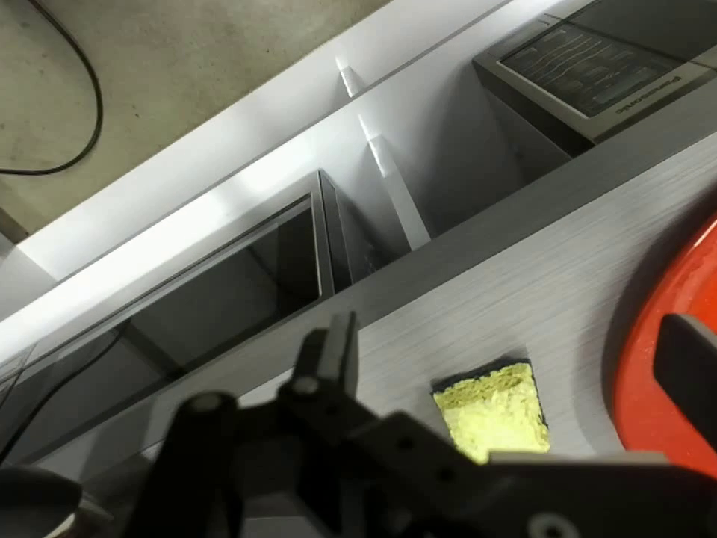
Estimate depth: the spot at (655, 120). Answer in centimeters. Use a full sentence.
The z-distance from the camera to the spot at (655, 120) is 24.8 cm.

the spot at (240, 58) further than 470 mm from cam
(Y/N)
Y.

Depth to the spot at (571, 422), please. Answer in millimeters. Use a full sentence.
The spot at (571, 422) is at a depth of 317 mm.

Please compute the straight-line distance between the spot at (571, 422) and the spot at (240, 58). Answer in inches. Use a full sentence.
The spot at (240, 58) lies at a distance from the spot at (571, 422) of about 39.3 in.

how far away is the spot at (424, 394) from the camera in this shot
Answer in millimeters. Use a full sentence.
From the viewpoint of this photo, the spot at (424, 394) is 289 mm away.

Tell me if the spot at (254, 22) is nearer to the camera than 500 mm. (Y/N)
N.

